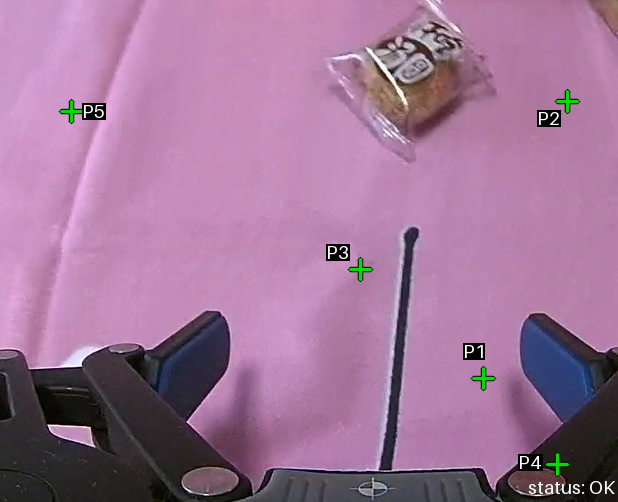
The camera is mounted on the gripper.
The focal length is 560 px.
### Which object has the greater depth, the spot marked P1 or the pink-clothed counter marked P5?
The pink-clothed counter marked P5 lies farther out.

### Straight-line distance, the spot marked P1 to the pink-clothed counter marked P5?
22.1 centimeters or so.

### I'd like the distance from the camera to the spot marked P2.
About 24.0 centimeters.

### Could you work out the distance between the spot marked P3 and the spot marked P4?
approx 14.4 centimeters

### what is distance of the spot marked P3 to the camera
Roughly 20.7 centimeters from the viewpoint.

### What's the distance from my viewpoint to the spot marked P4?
It's about 6.6 centimeters away.

